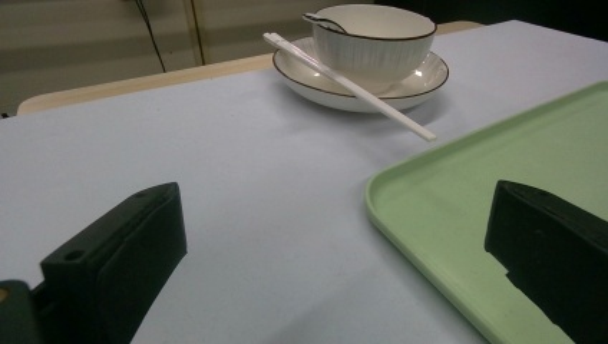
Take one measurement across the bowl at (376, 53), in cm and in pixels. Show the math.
Real size ≈ 10.2 cm
Opposite edges: (313, 25), (422, 61)
Size in pixels = sqrt((422 - 313)^2 + (61 - 25)^2) = 115 px
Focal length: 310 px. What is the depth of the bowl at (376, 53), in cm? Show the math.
Depth = focal length * real size / size in pixels = 310 * 10.2 / 115 = 27.5 cm
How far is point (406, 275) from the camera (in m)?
0.166
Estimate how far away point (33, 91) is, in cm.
117.7
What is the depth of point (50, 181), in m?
0.219
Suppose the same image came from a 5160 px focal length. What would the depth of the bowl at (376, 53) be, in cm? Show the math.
Depth = focal length * real size / size in pixels = 5160 * 10.2 / 115 = 457.7 cm
